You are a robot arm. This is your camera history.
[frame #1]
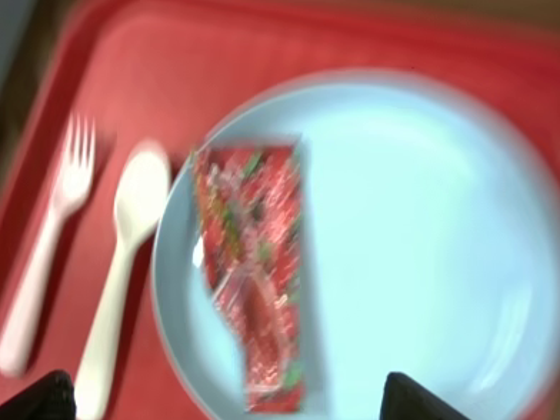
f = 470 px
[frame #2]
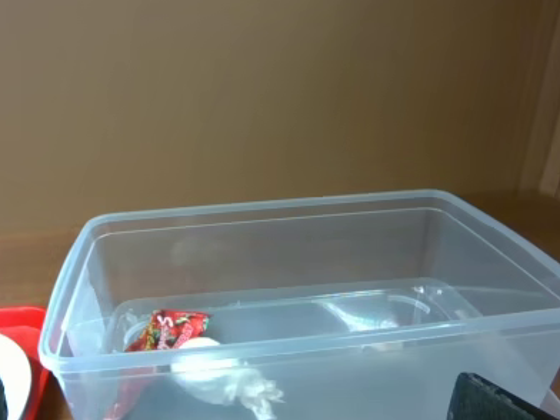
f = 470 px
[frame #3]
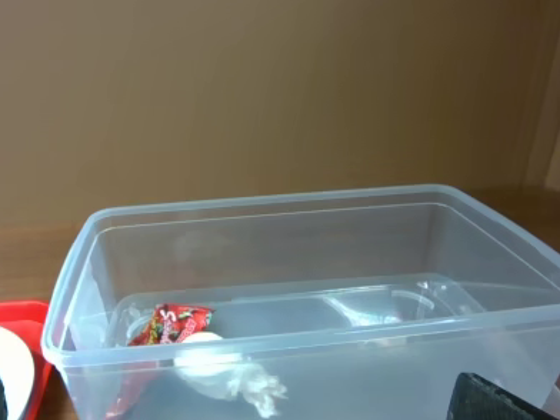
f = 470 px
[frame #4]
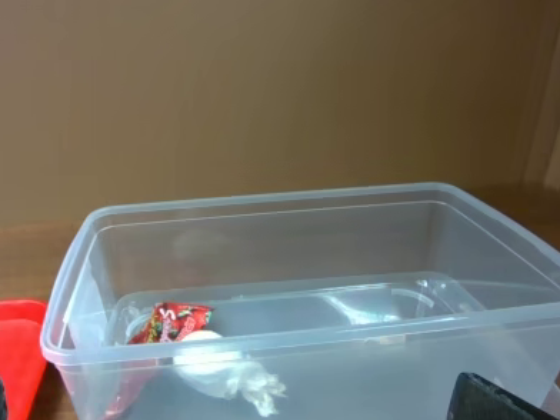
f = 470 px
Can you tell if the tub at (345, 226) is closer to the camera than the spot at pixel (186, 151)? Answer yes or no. Yes
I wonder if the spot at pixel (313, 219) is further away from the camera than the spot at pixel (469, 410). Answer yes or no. Yes
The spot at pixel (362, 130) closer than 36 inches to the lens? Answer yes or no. Yes
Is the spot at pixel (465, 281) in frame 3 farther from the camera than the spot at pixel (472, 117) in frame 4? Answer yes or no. No
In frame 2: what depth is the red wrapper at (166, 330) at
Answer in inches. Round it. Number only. 15
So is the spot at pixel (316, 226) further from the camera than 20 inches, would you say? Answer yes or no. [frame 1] No
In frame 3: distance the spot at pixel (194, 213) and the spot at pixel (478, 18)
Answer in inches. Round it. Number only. 18
